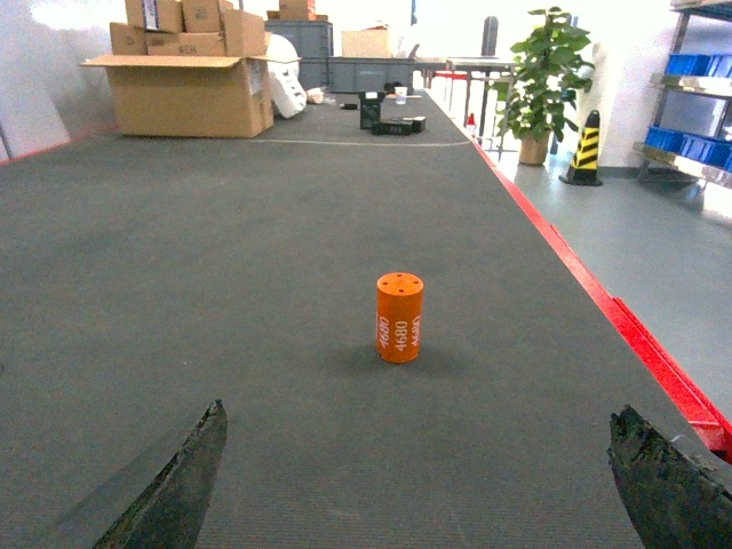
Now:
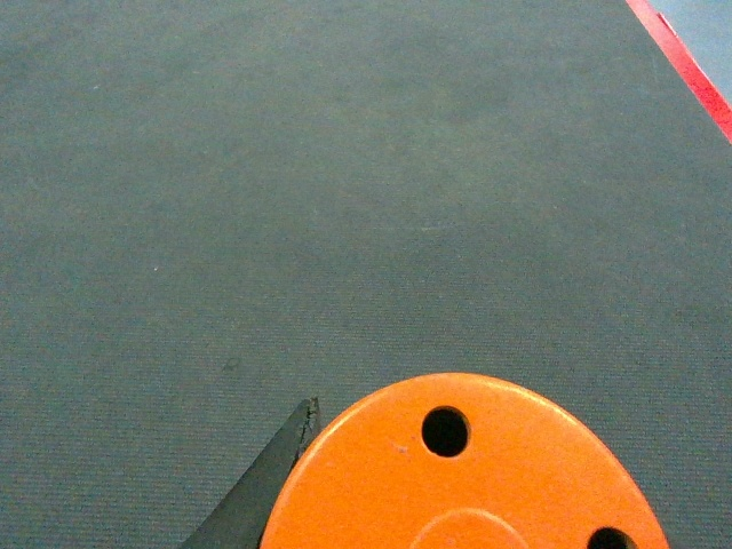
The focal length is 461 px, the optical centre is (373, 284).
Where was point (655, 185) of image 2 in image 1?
[539, 321]
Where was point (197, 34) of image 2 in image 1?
[228, 229]
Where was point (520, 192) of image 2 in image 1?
[445, 324]
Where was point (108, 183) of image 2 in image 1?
[155, 313]
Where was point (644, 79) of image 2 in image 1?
[538, 261]
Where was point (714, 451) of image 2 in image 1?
[563, 471]
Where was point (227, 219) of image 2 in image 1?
[238, 335]
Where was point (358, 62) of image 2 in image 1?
[340, 247]
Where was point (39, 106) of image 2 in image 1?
[111, 268]
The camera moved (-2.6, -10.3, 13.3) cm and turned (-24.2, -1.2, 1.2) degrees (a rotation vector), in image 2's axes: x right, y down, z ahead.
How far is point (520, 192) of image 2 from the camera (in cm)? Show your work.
Match in image 1: (445, 324)
Lens distortion: small
With the camera's turn undone = (445, 324) rotated by (24.2, 1.2, -1.2) degrees = (458, 121)
Shift in y = 121 - 192 = -71 px
Pixels from centre = 121 - 284 = -163 px
Depth = (focal length × move down - pixels from centre × move ahead) / shift = (461 × (-10.3) - (-163) × 13.3) / (-71) = (-4748.3 - (-2167.9)) / (-71) = -2580.4 / (-71) = 36.3 cm
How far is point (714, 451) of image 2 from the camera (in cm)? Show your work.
Match in image 1: (563, 471)
Lens distortion: small
With the camera's turn undone = (563, 471) rotated by (24.2, 1.2, -1.2) degrees = (562, 264)
Shift in y = 264 - 451 = -187 px
Pixels from centre = 264 - 284 = -20 px
Depth = (focal length × move down - pixels from centre × move ahead) / shift = (461 × (-10.3) - (-20) × 13.3) / (-187) = (-4748.3 - (-266)) / (-187) = -4482.3 / (-187) = 24.0 cm
